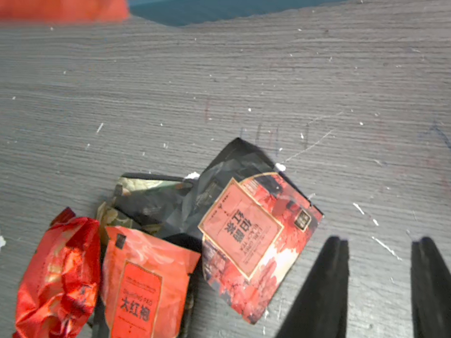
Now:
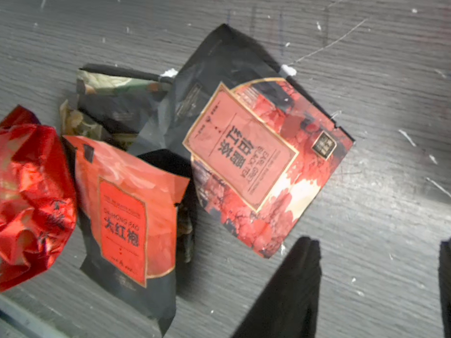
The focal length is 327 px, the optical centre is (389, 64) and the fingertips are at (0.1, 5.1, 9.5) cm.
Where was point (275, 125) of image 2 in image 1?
[268, 207]
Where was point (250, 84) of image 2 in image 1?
[253, 177]
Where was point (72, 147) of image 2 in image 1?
[107, 238]
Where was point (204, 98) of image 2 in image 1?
[218, 190]
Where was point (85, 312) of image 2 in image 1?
out of view
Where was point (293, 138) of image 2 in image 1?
[280, 216]
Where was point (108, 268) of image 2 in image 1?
out of view
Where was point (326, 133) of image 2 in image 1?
[304, 211]
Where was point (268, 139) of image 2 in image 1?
[263, 218]
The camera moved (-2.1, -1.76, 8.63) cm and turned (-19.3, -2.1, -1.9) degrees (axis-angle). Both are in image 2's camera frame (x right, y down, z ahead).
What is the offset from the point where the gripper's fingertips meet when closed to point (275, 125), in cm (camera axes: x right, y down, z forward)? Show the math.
In image 1: (268, 207)
Lens distortion: small, but non-square pixels can throw off triangulation
Depth by eye ≈ 15.2 cm
Right of the camera ≈ -5.3 cm
Down from the camera ≈ 2.6 cm
From the fingertips = (right, down, depth) − fingertips = (-5.3, 2.6, 15.2) − (0.1, 5.1, 9.5) = (-5.4, -2.5, 5.7) cm
Between the fingers? no
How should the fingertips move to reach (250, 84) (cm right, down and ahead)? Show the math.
In image 1: (253, 177)
Lens distortion: small, but non-square pixels can throw off triangulation
Depth by eye ≈ 15.4 cm
Right of the camera ≈ -6.6 cm
Down from the camera ≈ 0.8 cm
From the fingertips = (right, down, depth) − fingertips = (-6.6, 0.8, 15.4) − (0.1, 5.1, 9.5) = (-6.7, -4.3, 5.9) cm
Between the fingers? no
